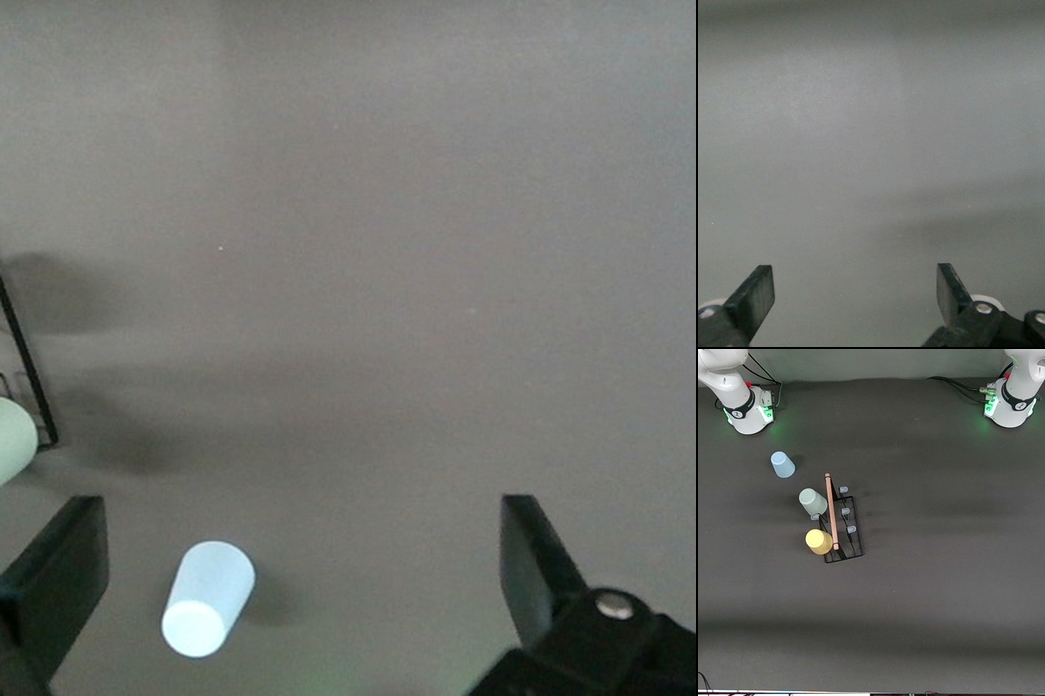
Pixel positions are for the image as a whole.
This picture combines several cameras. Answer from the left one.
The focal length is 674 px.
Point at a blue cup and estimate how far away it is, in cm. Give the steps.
Location: (209, 597)
Endpoints: (178, 654), (232, 544)
Size in the image = √((232 - 178)² + (654 - 544)²) = 123 px
Physical size ≈ 10.9 cm
Depth = focal length · physical size / size in the image = 674 · 10.9 / 123 = 59.7 cm
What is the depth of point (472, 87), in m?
0.56
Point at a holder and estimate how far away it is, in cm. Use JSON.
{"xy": [13, 328], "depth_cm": 63.1}
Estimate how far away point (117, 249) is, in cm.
60.8
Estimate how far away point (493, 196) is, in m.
0.57
